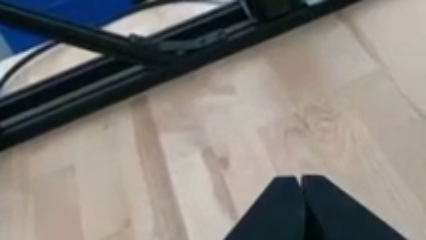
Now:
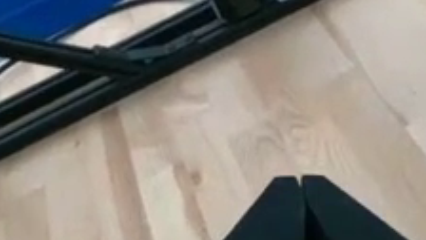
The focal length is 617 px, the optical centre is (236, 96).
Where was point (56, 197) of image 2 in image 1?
[85, 175]
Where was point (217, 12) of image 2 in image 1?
[248, 12]
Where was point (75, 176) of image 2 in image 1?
[104, 156]
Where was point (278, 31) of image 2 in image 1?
[305, 33]
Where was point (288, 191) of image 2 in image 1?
on the gripper
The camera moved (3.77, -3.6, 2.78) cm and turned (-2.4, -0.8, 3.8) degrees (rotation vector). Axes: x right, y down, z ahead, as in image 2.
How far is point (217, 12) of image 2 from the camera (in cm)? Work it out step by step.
Match in image 1: (248, 12)
Lens distortion: small
Without the rotation = (248, 12) rotated by (2.4, 0.8, -3.8) degrees = (250, -15)
Shift in x = 250 − 217 = 33 px
Pixels from centre = 250 − 236 = 14 px
Depth = (focal length × move right − pixels from centre × move ahead) ÷ shift = (617 × 3.77 − 14 × 2.78) ÷ 33 = (2326.09 − 38.92) ÷ 33 = 2287.17 ÷ 33 = 69.3 cm
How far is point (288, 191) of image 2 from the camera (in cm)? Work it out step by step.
Match in image 1: it moves with the camera, so can't triangulate
Depth ≈ 9.6 cm
